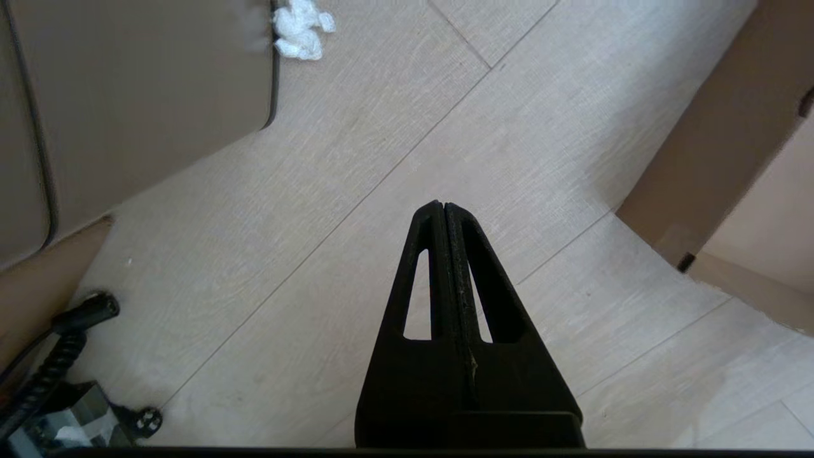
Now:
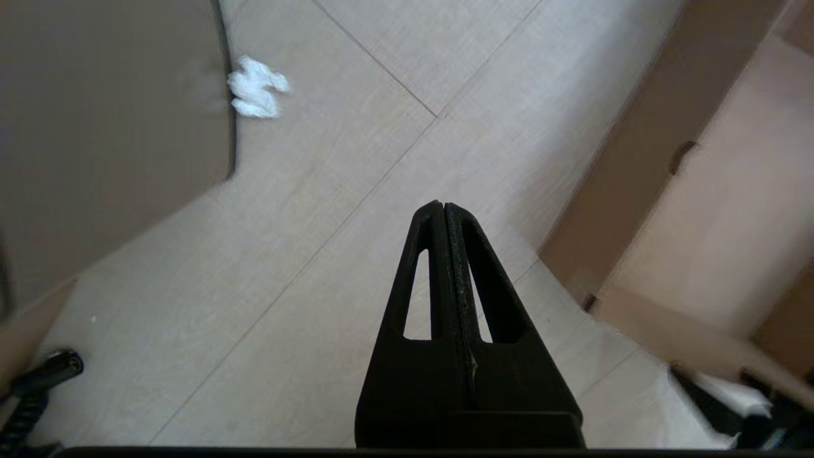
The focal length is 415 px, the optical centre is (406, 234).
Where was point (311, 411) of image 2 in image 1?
[338, 370]
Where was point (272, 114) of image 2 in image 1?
[316, 56]
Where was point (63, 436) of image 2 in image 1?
[99, 376]
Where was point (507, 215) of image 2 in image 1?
[556, 180]
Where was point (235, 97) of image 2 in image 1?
[279, 36]
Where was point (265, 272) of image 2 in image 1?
[300, 226]
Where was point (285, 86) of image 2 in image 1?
[331, 27]
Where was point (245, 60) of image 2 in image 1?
out of view
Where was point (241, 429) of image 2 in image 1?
[268, 382]
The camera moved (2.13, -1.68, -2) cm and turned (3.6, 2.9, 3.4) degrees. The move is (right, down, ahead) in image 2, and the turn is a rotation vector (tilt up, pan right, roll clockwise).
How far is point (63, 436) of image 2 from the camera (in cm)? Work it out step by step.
Same point in image 1: (99, 376)
Lens distortion: small
With the camera's turn undone = (99, 376) rotated by (-3.6, -2.9, -3.4) degrees = (67, 432)
Shift in x = 67 - 63 = 4 px, too small to triangulate
Estimated depth ≈ 56.7 cm
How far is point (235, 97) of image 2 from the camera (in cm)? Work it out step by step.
Same point in image 1: (279, 36)
Lens distortion: small
With the camera's turn undone = (279, 36) rotated by (-3.6, -2.9, -3.4) degrees = (249, 72)
Shift in y = 72 - 97 = -25 px
Pixels from centre = 72 - 234 = -162 px
Depth = (focal length · move down - pixels from centre · move ahead) / shift = (415 · (-1.68) - (-162) · (-2)) / (-25) = (-697.2 - 324) / (-25) = -1021.2 / (-25) = 40.8 cm
